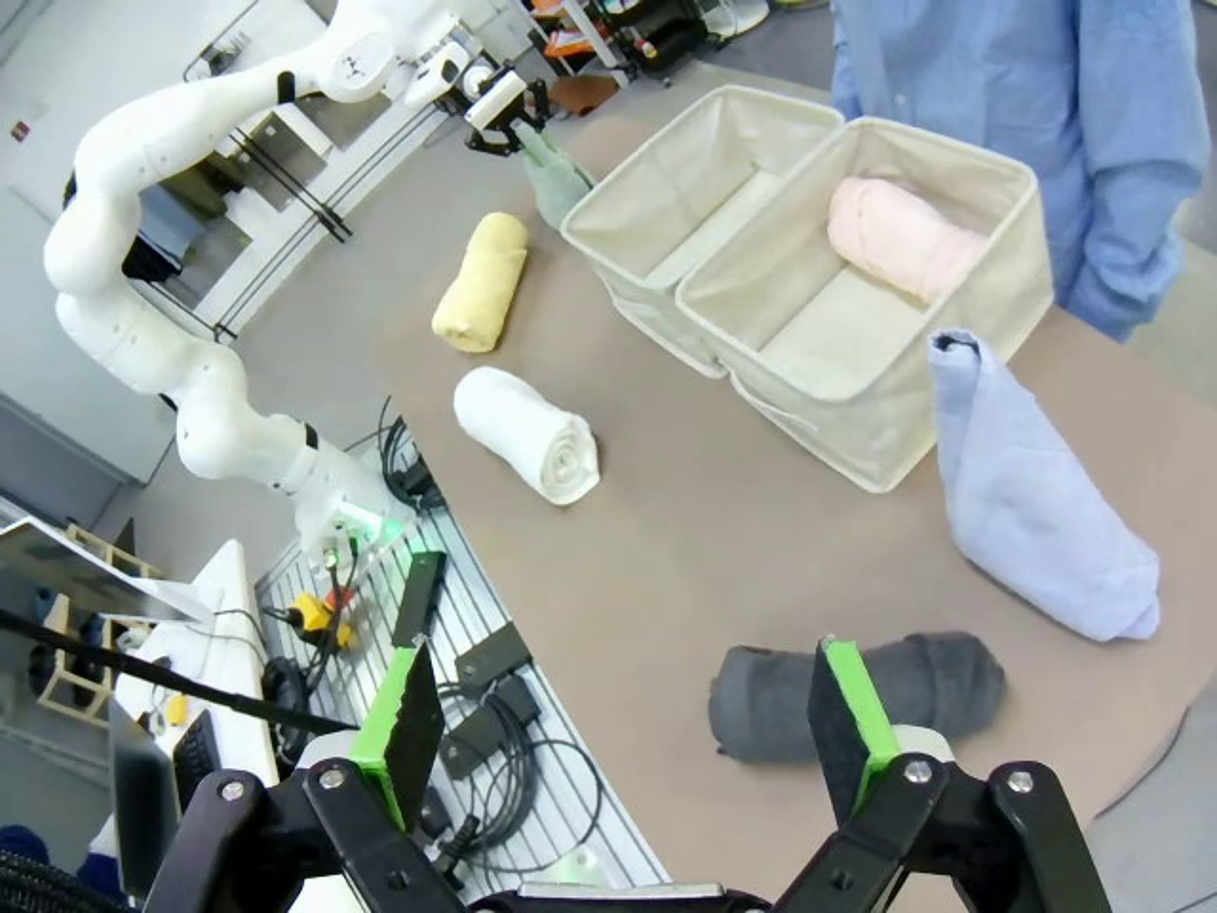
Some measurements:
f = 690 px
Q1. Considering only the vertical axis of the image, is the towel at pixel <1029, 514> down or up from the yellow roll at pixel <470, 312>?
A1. Down

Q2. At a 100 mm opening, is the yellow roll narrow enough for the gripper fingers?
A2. Yes

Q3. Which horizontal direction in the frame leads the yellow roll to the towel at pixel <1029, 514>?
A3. Right

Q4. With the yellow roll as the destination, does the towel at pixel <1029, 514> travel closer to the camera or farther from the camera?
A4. Farther

